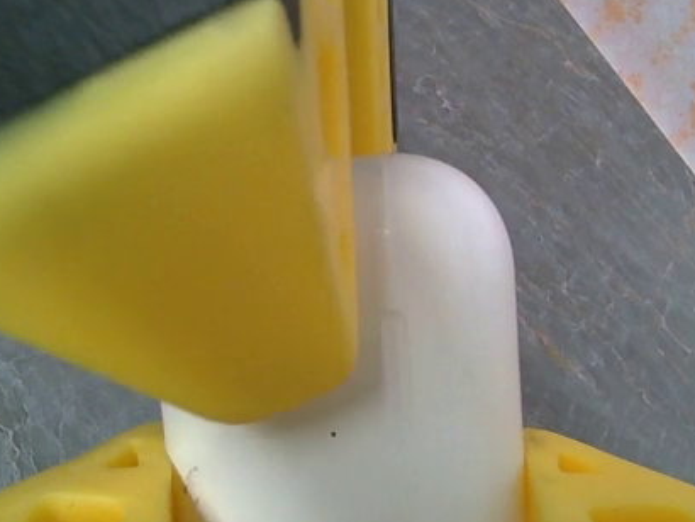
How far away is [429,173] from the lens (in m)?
0.078

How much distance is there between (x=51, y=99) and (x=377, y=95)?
0.049 meters

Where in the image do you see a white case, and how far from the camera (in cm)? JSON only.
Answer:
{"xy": [372, 494], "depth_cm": 7.6}

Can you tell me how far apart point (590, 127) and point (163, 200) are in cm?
56.4

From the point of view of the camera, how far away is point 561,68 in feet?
1.930

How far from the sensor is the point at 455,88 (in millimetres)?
523

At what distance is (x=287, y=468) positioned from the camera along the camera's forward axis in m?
0.076

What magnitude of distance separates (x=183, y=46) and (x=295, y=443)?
0.047 metres

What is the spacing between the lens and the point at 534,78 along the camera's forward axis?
0.566 m

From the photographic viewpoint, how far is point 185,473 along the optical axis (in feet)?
0.260

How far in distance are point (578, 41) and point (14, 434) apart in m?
0.572

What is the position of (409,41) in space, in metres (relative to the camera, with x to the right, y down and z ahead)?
(0.051, -0.181, 0.535)

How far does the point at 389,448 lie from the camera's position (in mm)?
75

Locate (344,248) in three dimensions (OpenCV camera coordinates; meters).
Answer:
(0.000, -0.001, 0.065)

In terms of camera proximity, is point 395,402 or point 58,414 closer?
point 395,402

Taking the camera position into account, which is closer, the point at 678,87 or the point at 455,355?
the point at 455,355

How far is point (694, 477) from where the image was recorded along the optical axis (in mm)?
406

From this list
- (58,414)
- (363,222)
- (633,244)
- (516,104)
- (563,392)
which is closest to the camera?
(363,222)
